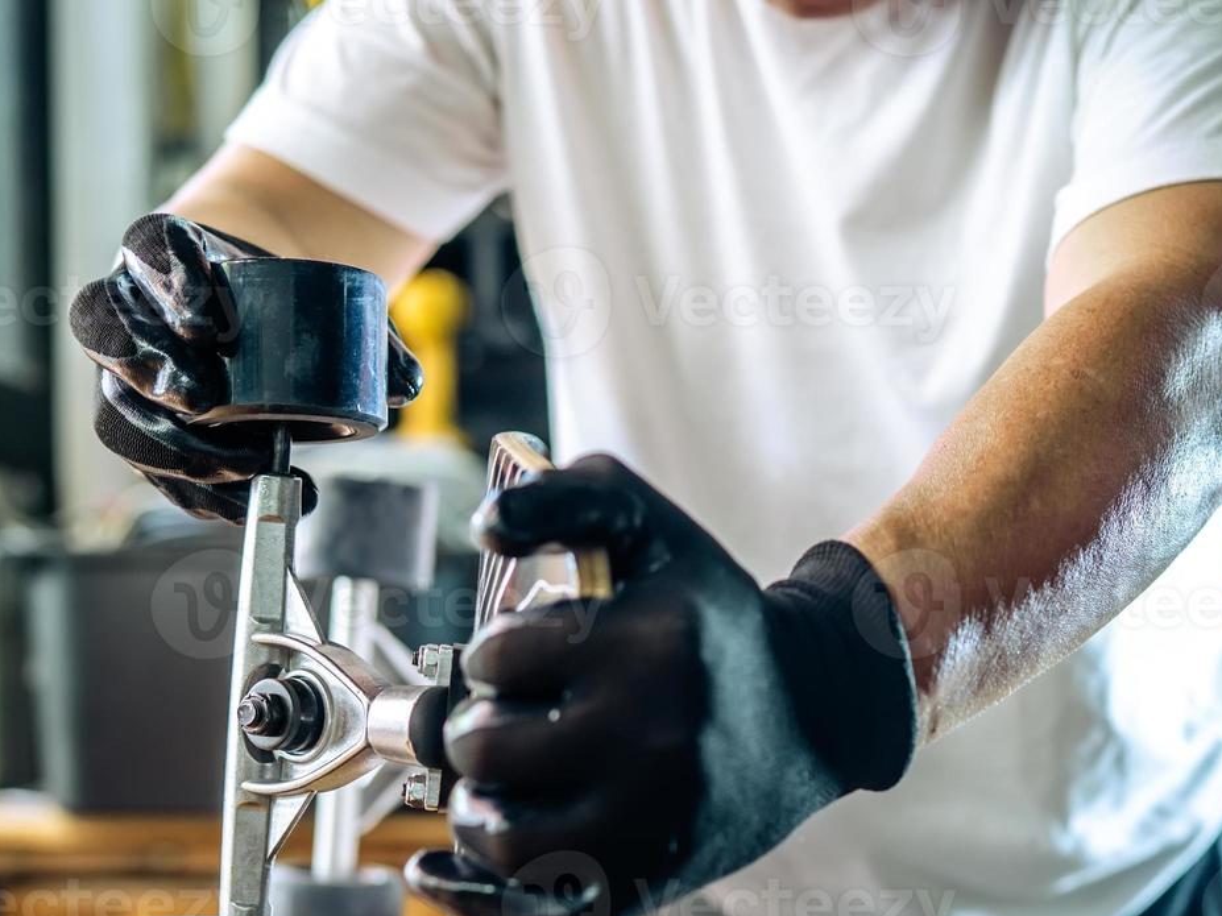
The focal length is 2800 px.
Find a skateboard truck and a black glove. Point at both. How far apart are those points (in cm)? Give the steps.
Skateboard truck: pixel (305, 718), depth ≈ 91.9 cm
Black glove: pixel (655, 717), depth ≈ 80.9 cm
Gap across the image ≈ 11.5 cm
Depth gap = 91.9 - 80.9 = 11.0 cm
Straight-line distance = √(gap across the image² + depth gap²) = √(11.5² + 11.0²) = 15.9 cm
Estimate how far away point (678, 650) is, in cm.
81.0
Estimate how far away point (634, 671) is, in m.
0.81
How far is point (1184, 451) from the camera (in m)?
0.97
